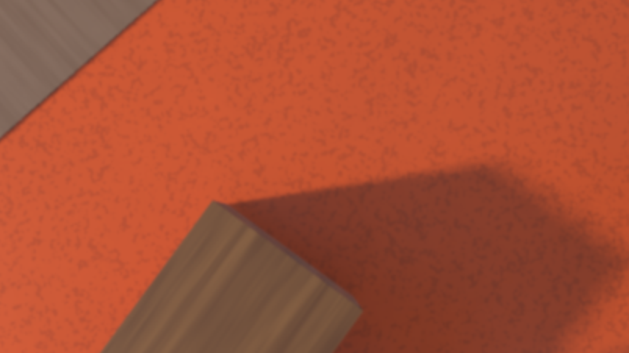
I'd like the distance from the camera to the surface at <280, 19>.
Depth: 20.4 cm.

If you measured from the camera, would the surface at <349, 341> or the block near <219, 347> be closer?
That's the block near <219, 347>.

Taking depth into account, what's the distance between the surface at <520, 225> and the block near <219, 347>?
That's roughly 10.1 cm.

Of the surface at <3, 247> and the surface at <219, 217>, which sits deeper in the scene?
My answer is the surface at <3, 247>.

Distance, the surface at <573, 255> to the surface at <3, 247>?
It comes to 18.0 cm.

So is the surface at <573, 255> further from the camera than 10 cm, would you say?
Yes.

how far is the surface at <219, 217> from the surface at <268, 171> in real life
3.8 cm

what's the real distance the surface at <349, 341> to the surface at <280, 19>
Just about 10.4 cm.

